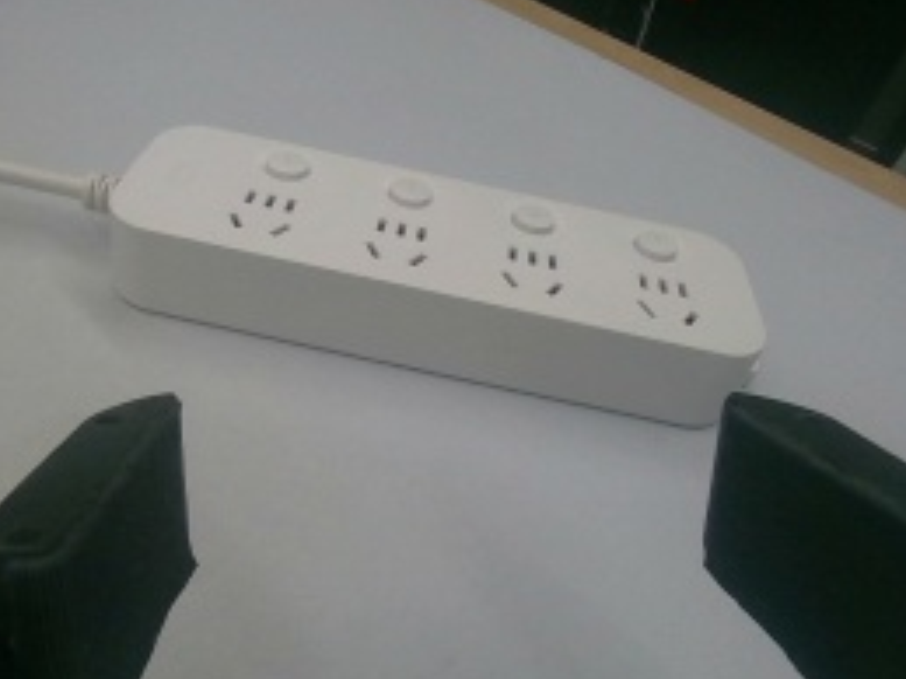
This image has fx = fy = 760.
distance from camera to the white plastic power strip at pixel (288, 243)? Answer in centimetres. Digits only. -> 21.8
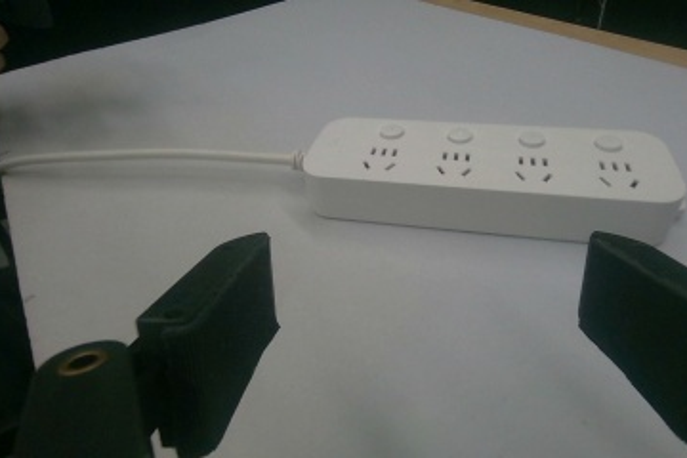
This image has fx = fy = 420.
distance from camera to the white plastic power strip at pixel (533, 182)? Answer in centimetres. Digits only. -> 20.8
